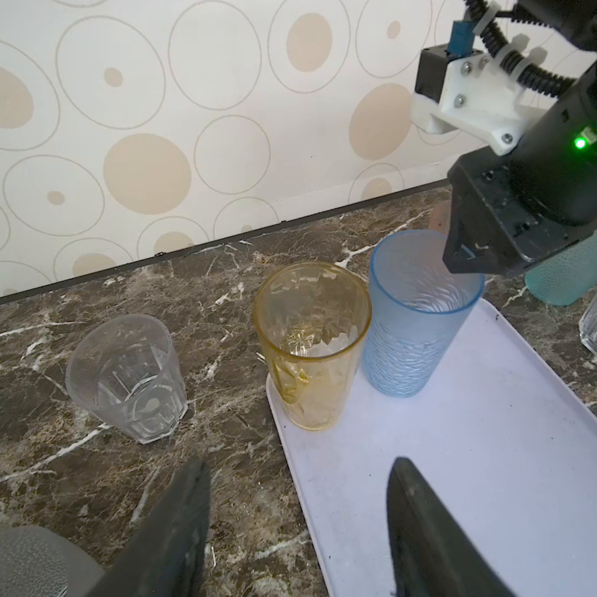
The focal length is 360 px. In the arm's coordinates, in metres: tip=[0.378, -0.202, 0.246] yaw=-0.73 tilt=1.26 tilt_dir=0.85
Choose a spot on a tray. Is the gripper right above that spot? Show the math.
Tray: pixel (562, 511)
Spot straight below the gripper: below the picture
Gap right in the picture ~ 0.207 m
Gap up in the picture ~ 0.048 m
Picture right, in the arm's axes = (cos(yaw), sin(yaw)) = (cos(-0.73), sin(-0.73)) = (0.745, -0.667)
Picture up, in the arm's axes = (-sin(yaw), cos(yaw)) = (0.667, 0.745)
Move = gap right * picture right + gap up * picture up = 0.207 * (0.745, -0.667) + 0.048 * (0.667, 0.745) = (0.186, -0.102) m
Target = tip + move = (0.378, -0.202) + (0.186, -0.102) = (0.564, -0.304) m
Length of the move = sqrt(0.186**2 + (-0.102)**2) = 0.212 m
Lined up (within 0.02 m)? 0.212 >= 0.02, so no
